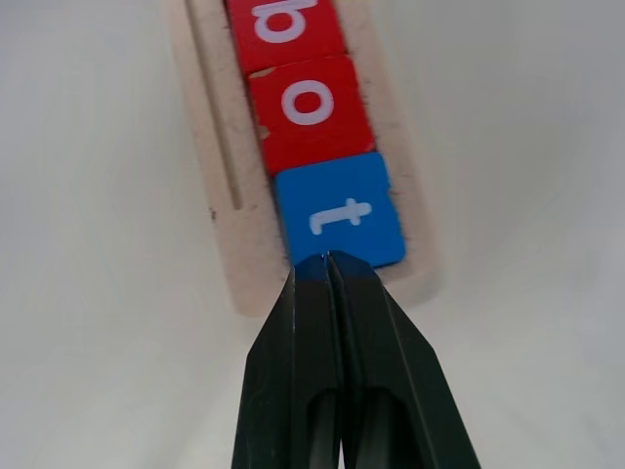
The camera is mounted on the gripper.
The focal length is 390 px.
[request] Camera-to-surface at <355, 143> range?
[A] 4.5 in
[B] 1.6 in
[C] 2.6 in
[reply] A
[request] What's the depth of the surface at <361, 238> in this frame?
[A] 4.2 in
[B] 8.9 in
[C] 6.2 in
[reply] A
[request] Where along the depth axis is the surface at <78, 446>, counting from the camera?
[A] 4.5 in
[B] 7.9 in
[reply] A
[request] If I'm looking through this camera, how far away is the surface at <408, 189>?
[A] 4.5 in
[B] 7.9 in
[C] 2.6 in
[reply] A
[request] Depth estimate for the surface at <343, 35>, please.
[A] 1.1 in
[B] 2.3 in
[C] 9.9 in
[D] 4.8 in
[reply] D
